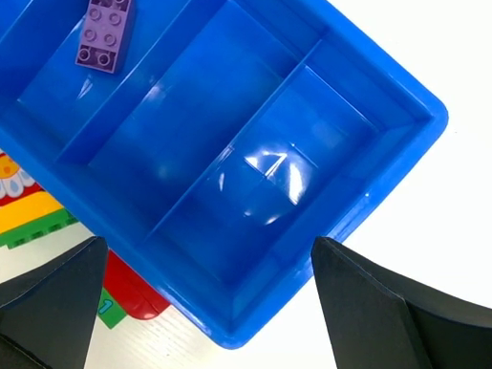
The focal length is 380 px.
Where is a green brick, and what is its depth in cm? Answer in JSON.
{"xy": [111, 313], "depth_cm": 29.2}
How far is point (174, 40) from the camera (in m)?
0.272
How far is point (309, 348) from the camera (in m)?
0.314
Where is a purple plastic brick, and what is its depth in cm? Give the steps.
Location: (107, 24)
Edges: (84, 23), (128, 33)
Size in pixels = √((128 − 84)² + (33 − 23)²) = 45 px
Real size ≈ 3.4 cm
Depth = focal length × real size / size in pixels = 380 × 3.4 / 45 = 28.7 cm
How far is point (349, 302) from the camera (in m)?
0.110
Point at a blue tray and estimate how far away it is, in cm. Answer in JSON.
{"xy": [204, 195], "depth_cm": 30.9}
